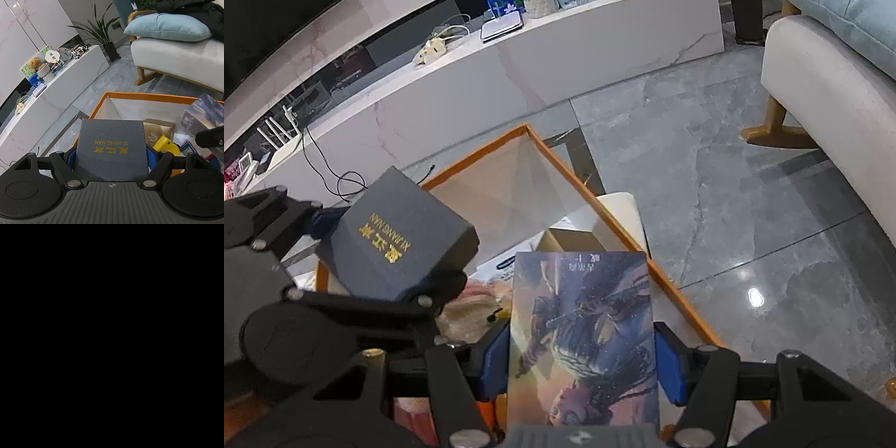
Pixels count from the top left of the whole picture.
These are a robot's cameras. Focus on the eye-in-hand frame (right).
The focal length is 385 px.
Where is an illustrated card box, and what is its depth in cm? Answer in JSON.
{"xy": [585, 338], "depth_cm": 12.5}
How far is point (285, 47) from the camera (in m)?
1.035
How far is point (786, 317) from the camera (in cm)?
64.5
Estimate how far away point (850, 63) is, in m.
0.403
